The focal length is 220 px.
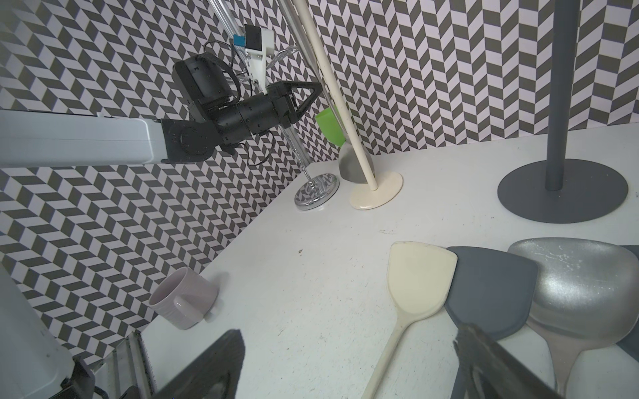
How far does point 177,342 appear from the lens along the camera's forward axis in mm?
443

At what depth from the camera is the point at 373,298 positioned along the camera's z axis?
32.6 cm

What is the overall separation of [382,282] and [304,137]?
0.657m

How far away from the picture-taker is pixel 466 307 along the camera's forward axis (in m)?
0.250

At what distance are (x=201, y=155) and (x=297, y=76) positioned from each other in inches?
17.81

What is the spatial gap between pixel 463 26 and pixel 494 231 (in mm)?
344

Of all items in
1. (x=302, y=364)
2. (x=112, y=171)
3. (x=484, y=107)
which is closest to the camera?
(x=302, y=364)

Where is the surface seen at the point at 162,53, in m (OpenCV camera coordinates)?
(-0.437, -0.373, 0.585)

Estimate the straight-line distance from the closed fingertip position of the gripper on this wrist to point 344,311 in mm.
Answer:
256

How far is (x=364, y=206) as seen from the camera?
493 millimetres

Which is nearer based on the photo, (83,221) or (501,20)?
(501,20)

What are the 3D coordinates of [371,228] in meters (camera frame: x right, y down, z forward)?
(0.085, 0.042, 0.438)

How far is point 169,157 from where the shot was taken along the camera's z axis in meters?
0.343

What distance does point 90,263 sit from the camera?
1.731 feet

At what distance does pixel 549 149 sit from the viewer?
0.957ft

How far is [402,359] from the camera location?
25.4cm

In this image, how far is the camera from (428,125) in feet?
1.788

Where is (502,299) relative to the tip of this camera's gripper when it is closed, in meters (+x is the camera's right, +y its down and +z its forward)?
(0.176, 0.040, 0.138)

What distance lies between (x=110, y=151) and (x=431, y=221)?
0.485 meters

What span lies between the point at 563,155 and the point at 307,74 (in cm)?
60.9

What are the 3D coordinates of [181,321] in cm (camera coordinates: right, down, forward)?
(-30.5, 22.5, 46.3)

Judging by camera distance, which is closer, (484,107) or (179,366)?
(179,366)

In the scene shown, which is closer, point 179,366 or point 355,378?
point 355,378

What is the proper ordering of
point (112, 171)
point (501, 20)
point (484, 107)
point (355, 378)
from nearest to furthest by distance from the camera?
point (355, 378) < point (501, 20) < point (484, 107) < point (112, 171)

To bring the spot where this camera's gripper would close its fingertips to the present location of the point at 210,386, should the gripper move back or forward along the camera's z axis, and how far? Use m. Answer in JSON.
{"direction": "back", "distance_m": 0.027}

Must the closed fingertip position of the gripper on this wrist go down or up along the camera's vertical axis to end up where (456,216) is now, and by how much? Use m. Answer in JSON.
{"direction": "up", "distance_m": 0.034}

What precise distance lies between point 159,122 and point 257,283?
0.316 metres
